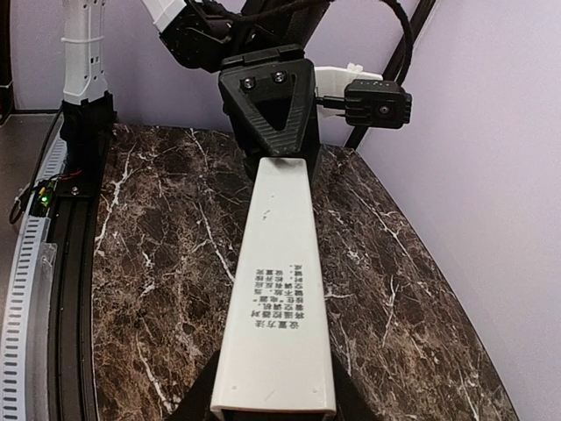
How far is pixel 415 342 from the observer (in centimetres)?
46.1

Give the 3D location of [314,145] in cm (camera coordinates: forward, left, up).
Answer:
(22.8, -3.3, 5.1)

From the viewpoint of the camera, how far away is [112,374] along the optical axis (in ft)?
0.93

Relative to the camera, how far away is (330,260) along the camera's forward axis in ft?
1.77

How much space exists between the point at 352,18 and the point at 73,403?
0.93 meters

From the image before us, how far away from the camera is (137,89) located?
616mm

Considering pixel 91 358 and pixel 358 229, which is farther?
pixel 358 229

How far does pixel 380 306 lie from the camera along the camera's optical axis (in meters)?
0.50

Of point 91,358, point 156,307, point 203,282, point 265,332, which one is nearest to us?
point 265,332

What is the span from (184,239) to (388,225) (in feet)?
1.55

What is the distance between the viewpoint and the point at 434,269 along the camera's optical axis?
2.052 feet

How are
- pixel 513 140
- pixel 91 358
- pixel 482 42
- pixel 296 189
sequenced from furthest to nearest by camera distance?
pixel 482 42, pixel 513 140, pixel 91 358, pixel 296 189

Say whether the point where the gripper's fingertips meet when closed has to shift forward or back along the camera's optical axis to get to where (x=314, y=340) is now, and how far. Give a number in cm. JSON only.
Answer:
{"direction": "back", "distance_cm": 2.0}

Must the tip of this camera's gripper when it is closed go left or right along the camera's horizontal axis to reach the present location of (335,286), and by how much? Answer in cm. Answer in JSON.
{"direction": "right", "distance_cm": 10.8}

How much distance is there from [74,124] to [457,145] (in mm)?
799

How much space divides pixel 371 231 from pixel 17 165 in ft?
2.47

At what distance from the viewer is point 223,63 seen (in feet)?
0.67

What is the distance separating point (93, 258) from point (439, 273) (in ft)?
2.30

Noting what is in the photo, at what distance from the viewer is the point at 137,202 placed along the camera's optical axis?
0.48m

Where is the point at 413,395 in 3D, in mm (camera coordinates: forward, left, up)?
(382, -226, -294)

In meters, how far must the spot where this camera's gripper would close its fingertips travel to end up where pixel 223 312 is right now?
0.33

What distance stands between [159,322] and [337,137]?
77.6 centimetres

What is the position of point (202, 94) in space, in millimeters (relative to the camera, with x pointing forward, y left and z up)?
(686, 170, 286)

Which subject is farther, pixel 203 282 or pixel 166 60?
pixel 166 60

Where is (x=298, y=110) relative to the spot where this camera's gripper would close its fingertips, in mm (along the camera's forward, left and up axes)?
(78, -15, 111)

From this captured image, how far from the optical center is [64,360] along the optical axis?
0.879 feet

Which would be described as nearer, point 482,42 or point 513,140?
point 513,140
